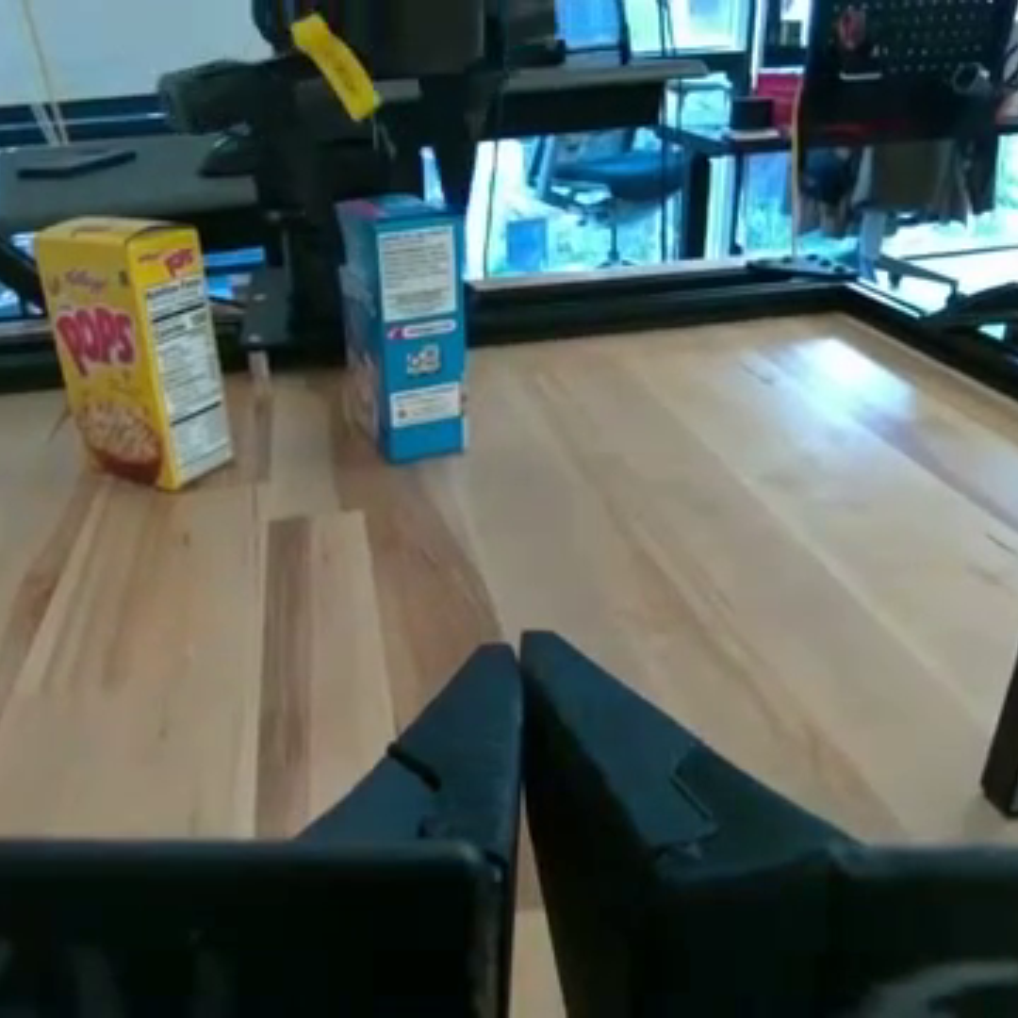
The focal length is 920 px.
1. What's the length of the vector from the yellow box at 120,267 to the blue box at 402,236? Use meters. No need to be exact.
About 0.13m.
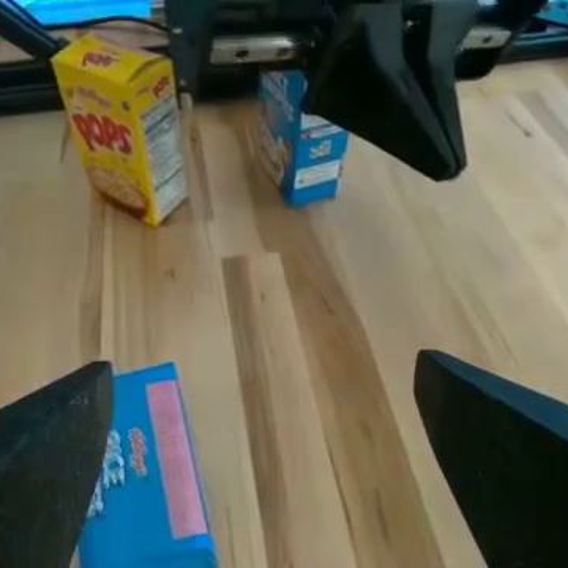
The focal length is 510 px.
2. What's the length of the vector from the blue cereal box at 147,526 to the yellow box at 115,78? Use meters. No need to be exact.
About 0.26m.
